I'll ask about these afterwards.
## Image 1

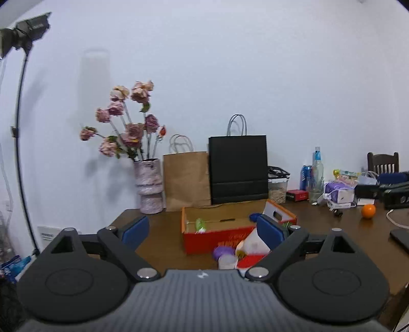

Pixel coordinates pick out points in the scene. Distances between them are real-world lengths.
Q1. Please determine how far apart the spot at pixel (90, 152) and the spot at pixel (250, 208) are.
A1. 83.1 centimetres

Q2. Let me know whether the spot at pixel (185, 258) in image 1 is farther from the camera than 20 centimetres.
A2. Yes

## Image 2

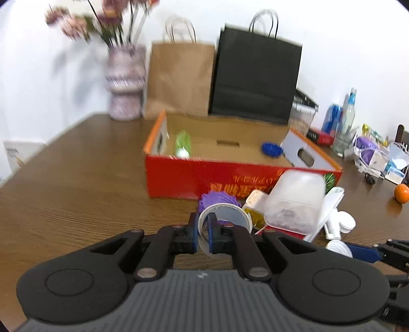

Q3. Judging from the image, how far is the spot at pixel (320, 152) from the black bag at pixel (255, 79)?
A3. 29.7 centimetres

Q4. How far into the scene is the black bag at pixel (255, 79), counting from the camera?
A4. 50.1 centimetres

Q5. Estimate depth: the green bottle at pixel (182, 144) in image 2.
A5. 37.9 centimetres

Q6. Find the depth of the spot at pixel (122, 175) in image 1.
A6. 90.0 centimetres

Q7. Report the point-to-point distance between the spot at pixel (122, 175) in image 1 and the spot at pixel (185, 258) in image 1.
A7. 60.5 centimetres

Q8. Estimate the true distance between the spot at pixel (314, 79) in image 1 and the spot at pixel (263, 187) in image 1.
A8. 71.0 centimetres

